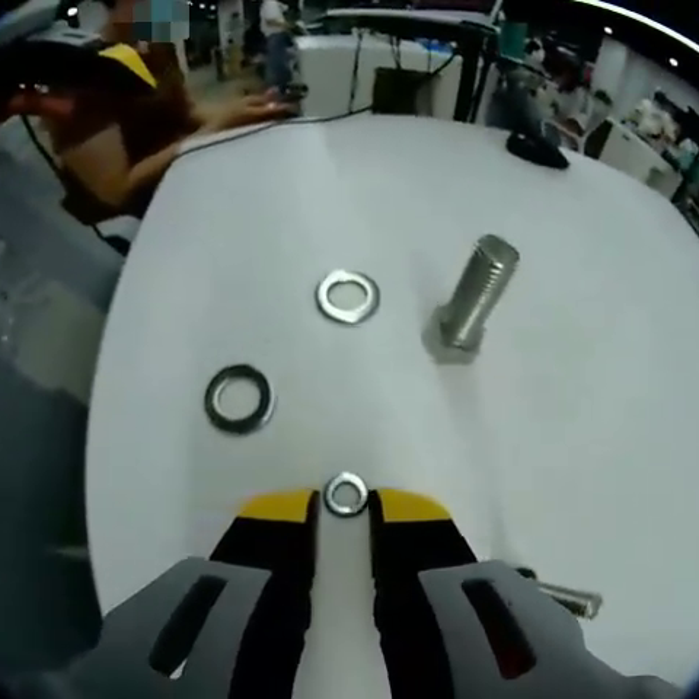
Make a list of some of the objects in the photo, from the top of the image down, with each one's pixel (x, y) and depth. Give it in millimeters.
black computer mouse: [532, 149], 269 mm
silver metal washer: [354, 316], 165 mm
silver metal bolt: [453, 334], 140 mm
black metal ring: [265, 407], 141 mm
silver metal washer: [345, 478], 126 mm

